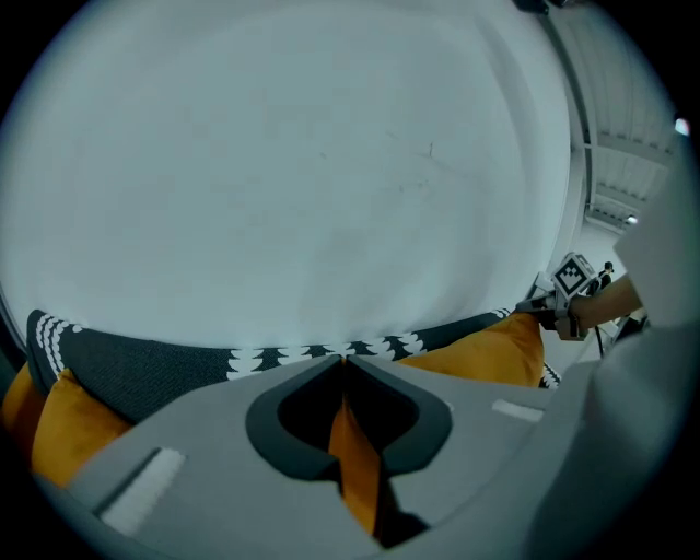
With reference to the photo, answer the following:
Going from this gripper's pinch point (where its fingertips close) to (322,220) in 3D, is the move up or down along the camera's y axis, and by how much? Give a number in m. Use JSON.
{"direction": "up", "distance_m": 0.120}

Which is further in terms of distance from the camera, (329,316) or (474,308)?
(474,308)

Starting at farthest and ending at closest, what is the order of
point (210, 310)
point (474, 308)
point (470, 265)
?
point (474, 308)
point (470, 265)
point (210, 310)

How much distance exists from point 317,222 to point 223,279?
0.126 metres

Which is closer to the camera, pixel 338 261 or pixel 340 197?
pixel 340 197

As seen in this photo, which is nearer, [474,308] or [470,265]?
[470,265]

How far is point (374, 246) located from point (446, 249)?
0.140 m

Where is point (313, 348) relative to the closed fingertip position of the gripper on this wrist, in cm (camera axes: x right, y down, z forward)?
(-6.2, 4.6, 11.6)

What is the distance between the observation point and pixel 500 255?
327mm

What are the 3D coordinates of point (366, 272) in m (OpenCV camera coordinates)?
(0.022, -0.010, 0.220)

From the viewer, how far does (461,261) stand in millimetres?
279

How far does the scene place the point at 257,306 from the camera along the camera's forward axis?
0.612ft

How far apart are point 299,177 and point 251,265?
107 mm

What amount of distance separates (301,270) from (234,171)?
12.8 centimetres

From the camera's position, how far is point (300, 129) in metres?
0.128

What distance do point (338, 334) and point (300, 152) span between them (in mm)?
238

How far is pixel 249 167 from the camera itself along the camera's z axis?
0.129 m

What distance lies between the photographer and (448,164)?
0.192 meters

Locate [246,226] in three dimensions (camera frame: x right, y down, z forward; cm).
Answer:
(-10.8, -5.6, 15.0)

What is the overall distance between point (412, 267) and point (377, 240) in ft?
0.253

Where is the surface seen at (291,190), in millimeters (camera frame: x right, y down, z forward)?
(-61, -92, 152)

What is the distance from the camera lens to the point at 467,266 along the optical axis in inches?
11.48

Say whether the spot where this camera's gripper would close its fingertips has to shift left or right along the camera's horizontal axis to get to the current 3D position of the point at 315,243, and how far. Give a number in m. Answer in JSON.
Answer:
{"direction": "left", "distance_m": 0.048}

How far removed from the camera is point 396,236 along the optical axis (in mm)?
213

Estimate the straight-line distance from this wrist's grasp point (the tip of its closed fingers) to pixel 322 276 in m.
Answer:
0.116

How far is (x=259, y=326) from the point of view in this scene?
0.197 metres

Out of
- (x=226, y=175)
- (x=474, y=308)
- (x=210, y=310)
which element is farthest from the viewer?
(x=474, y=308)
